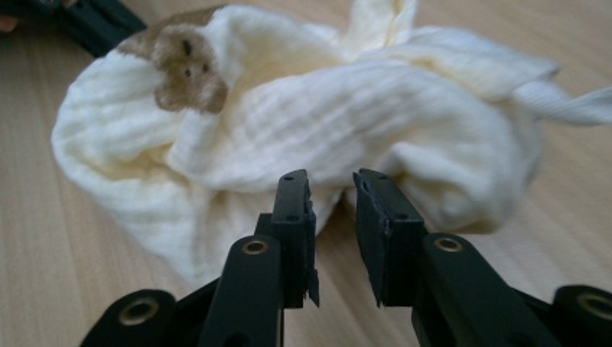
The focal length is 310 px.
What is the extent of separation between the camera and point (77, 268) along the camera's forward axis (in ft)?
0.44

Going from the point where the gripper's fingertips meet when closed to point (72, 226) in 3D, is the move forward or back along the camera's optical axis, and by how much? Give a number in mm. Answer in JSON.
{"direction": "forward", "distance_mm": 30}

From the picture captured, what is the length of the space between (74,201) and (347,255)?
130 mm

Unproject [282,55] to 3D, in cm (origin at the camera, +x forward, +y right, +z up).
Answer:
(12.3, -0.9, 4.6)

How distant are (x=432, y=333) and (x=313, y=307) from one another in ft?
0.20

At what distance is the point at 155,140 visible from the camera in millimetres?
122

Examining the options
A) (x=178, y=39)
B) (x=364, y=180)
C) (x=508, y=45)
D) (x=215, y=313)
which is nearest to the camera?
(x=215, y=313)

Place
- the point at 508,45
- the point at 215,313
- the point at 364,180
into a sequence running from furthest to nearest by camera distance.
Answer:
the point at 508,45 → the point at 364,180 → the point at 215,313

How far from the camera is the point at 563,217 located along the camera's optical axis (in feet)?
0.40

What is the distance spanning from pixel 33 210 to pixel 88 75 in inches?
3.27

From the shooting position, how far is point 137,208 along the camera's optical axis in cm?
12.8

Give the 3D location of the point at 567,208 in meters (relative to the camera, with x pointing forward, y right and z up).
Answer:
(0.124, 0.105, -0.014)

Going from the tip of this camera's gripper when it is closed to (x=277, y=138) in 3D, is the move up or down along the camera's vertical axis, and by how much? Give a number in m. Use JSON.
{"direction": "up", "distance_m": 0.019}

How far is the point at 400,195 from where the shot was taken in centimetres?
7.9

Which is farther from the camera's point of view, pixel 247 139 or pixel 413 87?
pixel 247 139

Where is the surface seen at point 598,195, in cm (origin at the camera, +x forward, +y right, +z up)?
(12.5, 11.8, -0.9)

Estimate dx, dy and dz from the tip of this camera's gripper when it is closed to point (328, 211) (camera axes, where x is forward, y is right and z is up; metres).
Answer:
(0.005, 0.000, -0.008)

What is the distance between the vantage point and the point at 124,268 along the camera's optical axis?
0.13m

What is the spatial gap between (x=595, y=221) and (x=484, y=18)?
11.9 centimetres

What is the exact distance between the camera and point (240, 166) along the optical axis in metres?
0.12

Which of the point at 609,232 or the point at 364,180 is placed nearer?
the point at 364,180

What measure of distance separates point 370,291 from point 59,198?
0.491ft

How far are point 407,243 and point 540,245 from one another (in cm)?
8.5

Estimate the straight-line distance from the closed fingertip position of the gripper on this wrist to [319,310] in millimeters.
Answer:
45

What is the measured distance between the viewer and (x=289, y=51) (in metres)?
0.12

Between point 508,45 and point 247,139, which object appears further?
point 508,45

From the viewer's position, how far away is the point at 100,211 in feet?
0.47
